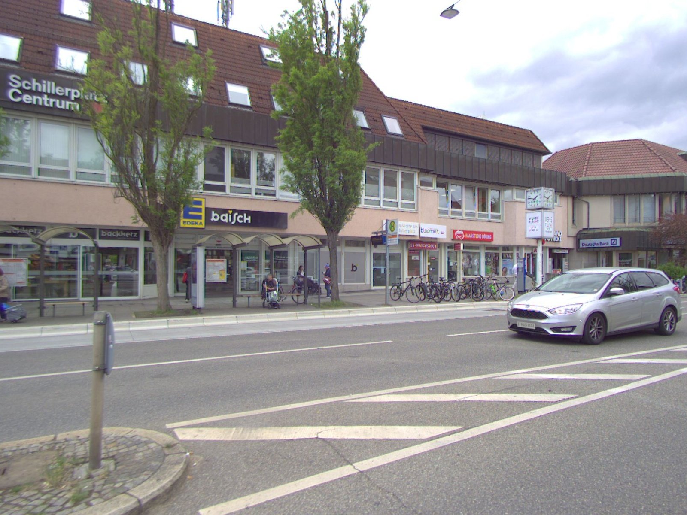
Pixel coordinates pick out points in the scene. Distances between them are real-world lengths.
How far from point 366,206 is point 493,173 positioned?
10.9 meters

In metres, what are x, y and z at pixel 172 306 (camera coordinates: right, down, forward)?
(-5.95, 1.64, 14.65)

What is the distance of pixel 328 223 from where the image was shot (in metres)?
16.7

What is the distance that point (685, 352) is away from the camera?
708 cm

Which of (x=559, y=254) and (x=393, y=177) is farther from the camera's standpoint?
(x=559, y=254)

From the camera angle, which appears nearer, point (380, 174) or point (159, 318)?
point (159, 318)

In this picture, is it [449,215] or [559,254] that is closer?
[449,215]

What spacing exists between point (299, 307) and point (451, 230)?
15.9 meters

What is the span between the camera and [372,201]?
79.0 feet

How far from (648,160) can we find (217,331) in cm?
3719

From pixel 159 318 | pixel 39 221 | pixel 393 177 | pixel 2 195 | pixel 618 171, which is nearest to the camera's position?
pixel 159 318

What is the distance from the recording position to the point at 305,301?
1733cm

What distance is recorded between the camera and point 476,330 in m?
9.38

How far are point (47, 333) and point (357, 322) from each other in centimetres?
794

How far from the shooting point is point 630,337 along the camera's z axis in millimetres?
8505

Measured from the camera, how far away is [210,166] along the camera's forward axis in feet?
64.6

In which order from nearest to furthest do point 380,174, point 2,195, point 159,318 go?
point 159,318 → point 2,195 → point 380,174

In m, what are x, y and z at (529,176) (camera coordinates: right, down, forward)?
(13.54, -5.68, 30.96)

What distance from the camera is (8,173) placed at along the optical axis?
16.0m

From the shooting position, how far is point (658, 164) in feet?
109

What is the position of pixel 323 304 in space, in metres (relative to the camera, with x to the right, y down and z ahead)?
(-0.78, 1.77, 16.52)

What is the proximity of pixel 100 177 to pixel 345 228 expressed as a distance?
459 inches

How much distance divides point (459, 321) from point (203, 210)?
12813mm
